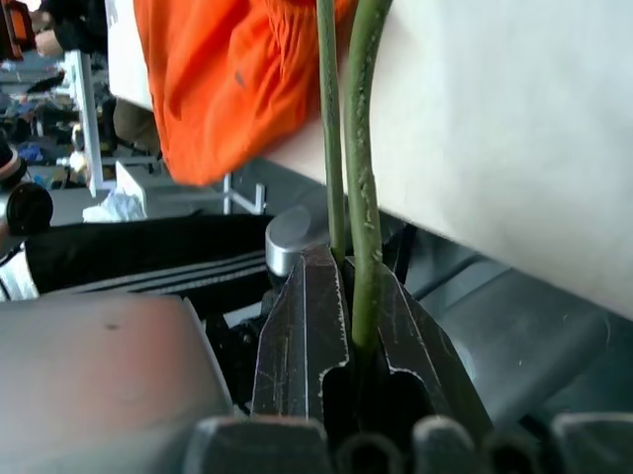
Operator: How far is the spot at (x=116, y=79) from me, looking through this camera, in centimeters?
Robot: 67.5 cm
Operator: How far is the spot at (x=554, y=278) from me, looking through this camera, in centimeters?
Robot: 10.8 cm
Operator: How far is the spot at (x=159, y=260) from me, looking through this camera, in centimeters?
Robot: 82.4 cm
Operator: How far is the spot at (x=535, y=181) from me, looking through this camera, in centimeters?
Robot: 10.9 cm
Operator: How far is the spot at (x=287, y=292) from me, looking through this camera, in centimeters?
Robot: 7.2 cm
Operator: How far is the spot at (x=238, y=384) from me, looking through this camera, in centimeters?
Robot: 31.0 cm
